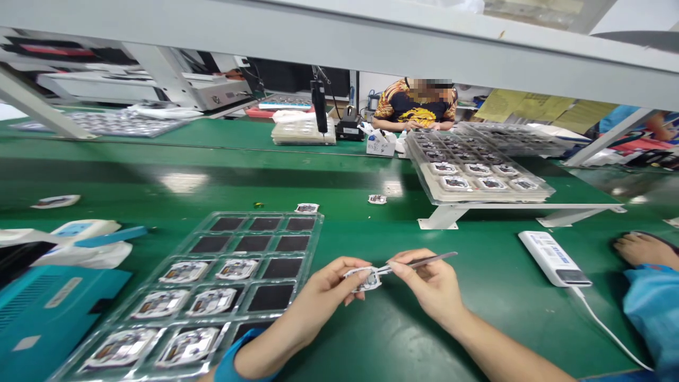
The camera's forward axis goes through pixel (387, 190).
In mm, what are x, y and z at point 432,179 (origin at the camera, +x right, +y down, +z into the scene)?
(82, -28, 309)

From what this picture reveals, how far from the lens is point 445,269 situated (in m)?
0.22

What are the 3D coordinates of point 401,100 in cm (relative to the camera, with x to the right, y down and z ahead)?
(7.9, -71.8, 100.6)

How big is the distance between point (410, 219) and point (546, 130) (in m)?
0.86

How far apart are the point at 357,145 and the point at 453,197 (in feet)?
1.98

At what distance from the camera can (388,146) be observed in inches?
25.98

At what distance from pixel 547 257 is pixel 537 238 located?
0.183ft

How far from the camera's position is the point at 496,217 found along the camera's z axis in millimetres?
482

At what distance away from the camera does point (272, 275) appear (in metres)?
0.30

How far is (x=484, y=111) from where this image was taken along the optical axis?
1.836 feet

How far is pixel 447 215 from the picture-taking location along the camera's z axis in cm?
35.3

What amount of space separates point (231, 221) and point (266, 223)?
0.253ft

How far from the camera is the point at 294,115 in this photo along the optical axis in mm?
822

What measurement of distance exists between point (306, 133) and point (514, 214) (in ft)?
2.77

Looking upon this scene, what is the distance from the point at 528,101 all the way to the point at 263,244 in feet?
2.98

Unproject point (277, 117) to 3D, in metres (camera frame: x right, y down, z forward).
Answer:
(-0.513, -0.452, 0.780)

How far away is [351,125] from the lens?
0.72 metres

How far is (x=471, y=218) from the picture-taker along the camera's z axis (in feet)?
1.54
